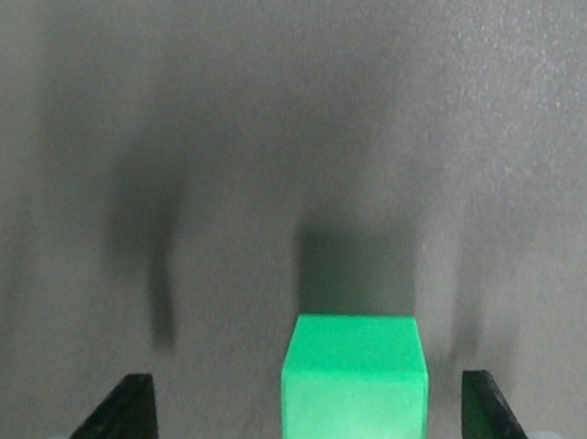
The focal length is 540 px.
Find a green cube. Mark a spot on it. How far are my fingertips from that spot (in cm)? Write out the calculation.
Where the fingertips would meet: pixel (310, 408), depth ≈ 16.4 cm
Green cube: pixel (354, 373), depth ≈ 12.6 cm
Ahead = object depth − fingertip depth = 12.6 − 16.4 = -3.8 cm
Right of the fingertips ≈ 1.3 cm
Down from the fingertips ≈ -2.3 cm
Total distance = √(ahead² + right² + down²) = √((-3.8)² + 1.3² + (-2.3)²) = 4.6 cm
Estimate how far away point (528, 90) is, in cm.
14.1
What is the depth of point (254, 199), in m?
0.149
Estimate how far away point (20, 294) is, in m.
0.157
